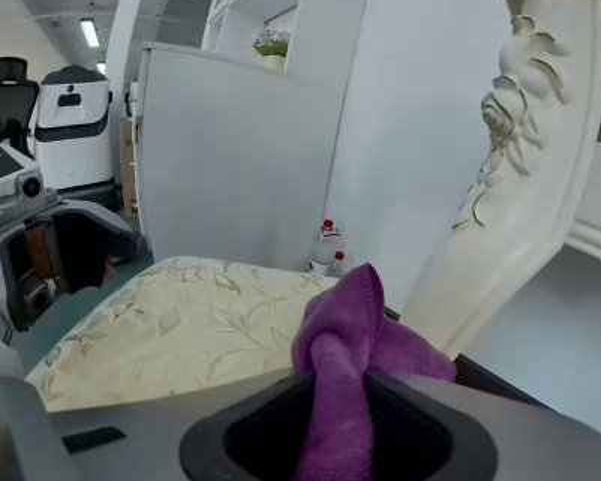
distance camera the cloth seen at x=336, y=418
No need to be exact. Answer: 0.08 m.
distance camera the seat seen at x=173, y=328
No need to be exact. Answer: 0.14 m.
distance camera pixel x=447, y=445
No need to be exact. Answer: 0.04 m.
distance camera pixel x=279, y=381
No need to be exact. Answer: 0.09 m.
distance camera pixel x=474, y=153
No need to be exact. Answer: 0.43 m.
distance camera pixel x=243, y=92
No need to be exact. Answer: 0.54 m.
